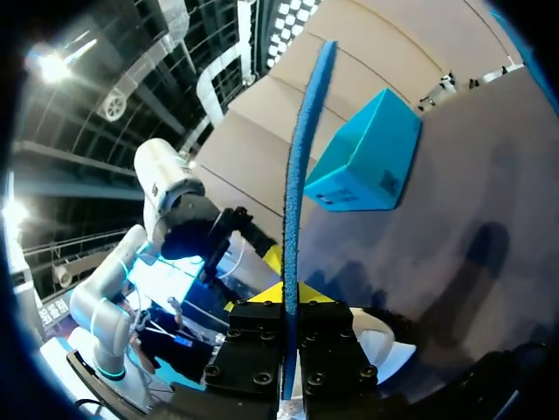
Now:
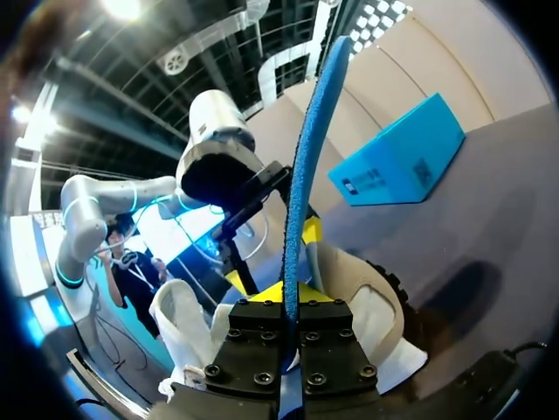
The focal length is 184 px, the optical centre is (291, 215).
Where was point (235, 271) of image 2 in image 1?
moved
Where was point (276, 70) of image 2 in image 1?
[212, 81]
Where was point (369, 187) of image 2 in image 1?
[343, 200]
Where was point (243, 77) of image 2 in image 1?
[183, 98]
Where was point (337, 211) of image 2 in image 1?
[316, 216]
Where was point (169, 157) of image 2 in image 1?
[135, 200]
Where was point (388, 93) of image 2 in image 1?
hidden
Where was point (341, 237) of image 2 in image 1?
[331, 249]
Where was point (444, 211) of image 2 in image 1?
[414, 220]
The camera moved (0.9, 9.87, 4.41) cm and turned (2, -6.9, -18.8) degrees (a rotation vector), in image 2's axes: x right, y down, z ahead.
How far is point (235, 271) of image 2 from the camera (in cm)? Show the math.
Match in image 1: it moved, so can't triangulate
Depth ≈ 19.2 cm
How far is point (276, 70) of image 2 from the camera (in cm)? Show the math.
Match in image 1: (212, 81)
Lens distortion: too large to triangulate
Depth ≈ 418.9 cm
